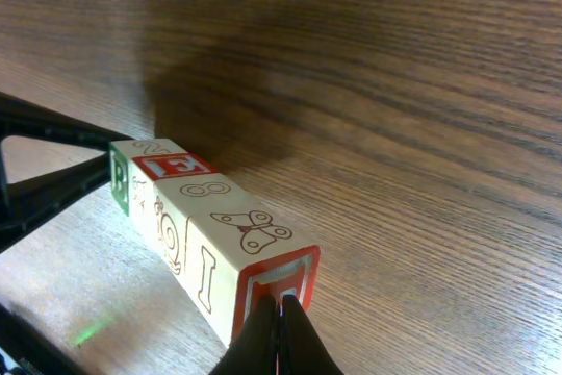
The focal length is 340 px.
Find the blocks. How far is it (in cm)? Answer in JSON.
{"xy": [218, 234], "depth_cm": 9.8}
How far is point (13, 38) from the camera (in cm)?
23.4
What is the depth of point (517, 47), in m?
0.102
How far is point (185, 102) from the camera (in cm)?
17.2
